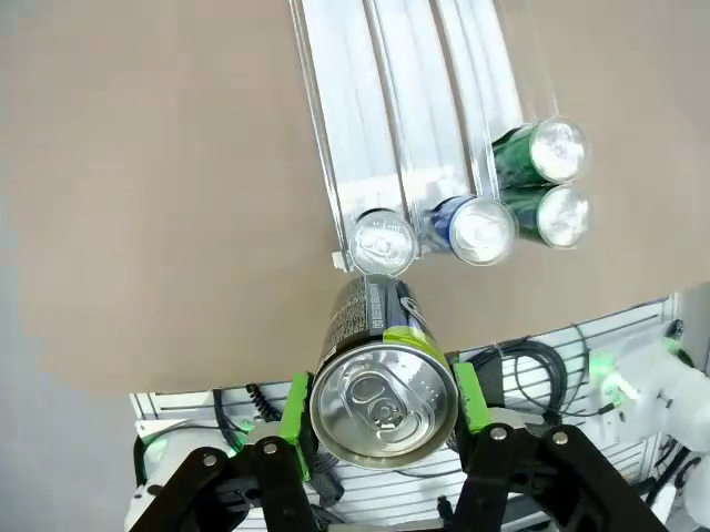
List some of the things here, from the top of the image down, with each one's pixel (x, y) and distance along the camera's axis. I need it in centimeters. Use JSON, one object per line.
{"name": "green soda can", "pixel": [554, 151], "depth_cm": 27.4}
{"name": "green soda can", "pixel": [559, 216], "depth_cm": 28.5}
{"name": "silver can", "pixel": [482, 232], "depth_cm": 28.7}
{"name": "silver can", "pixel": [382, 241], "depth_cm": 30.6}
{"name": "silver can", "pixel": [384, 397], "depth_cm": 12.3}

